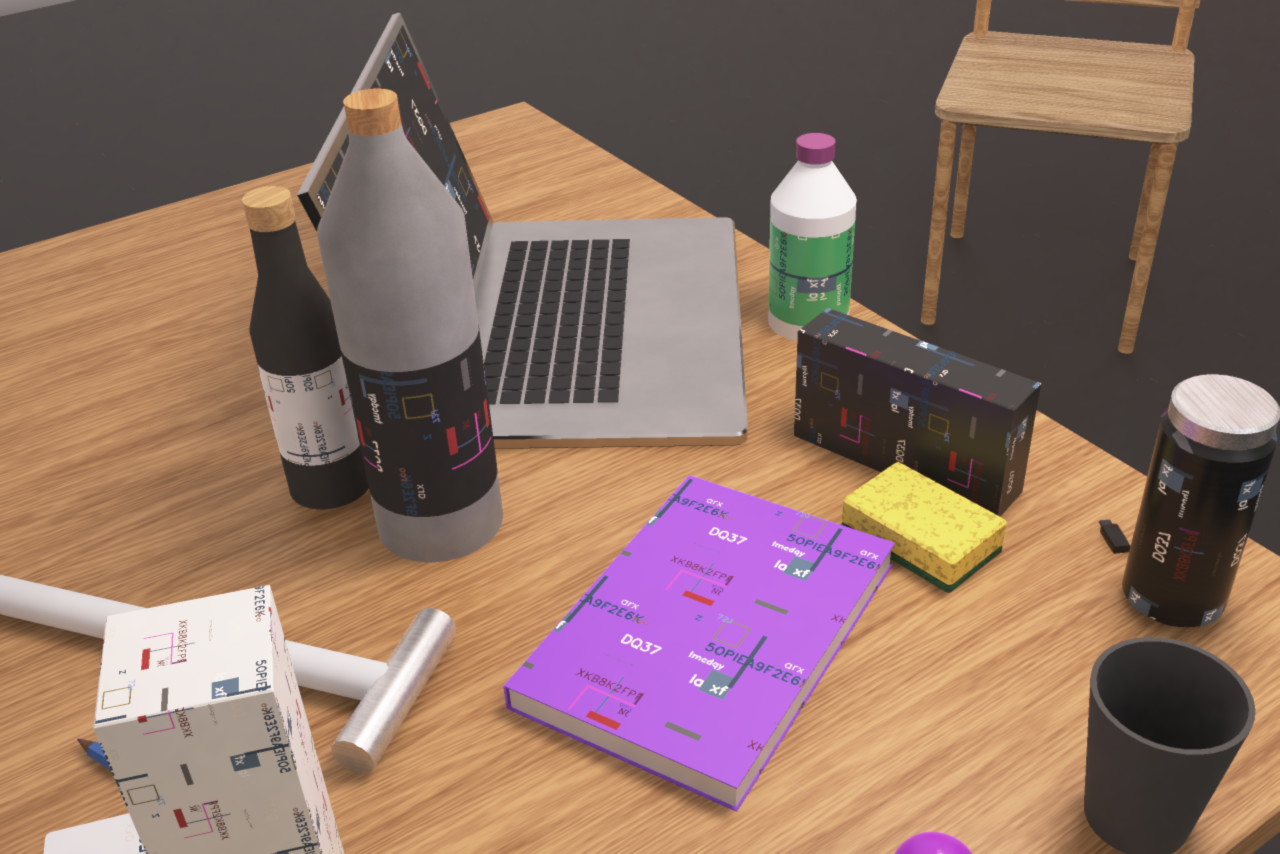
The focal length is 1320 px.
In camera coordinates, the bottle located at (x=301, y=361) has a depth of 86.8cm.
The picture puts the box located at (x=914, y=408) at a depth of 90.0cm.
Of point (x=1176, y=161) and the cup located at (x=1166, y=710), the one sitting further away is point (x=1176, y=161).
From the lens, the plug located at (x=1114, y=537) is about 87.4cm away.
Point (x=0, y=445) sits 102.0cm from the camera.
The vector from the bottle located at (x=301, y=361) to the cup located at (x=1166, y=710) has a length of 56.4cm.
